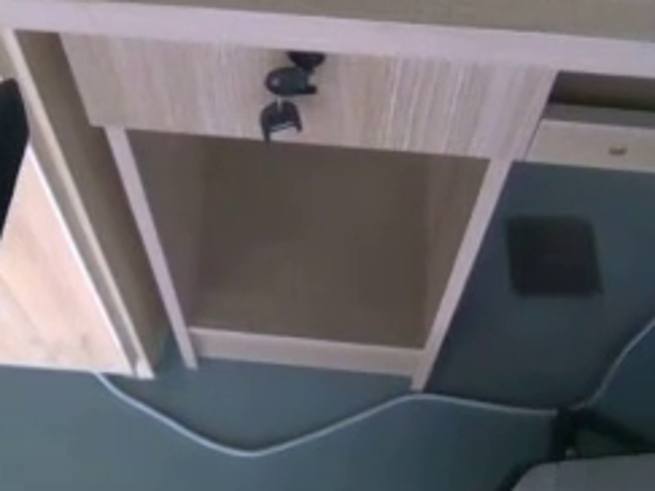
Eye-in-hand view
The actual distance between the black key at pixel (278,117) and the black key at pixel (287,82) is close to 33 millimeters.
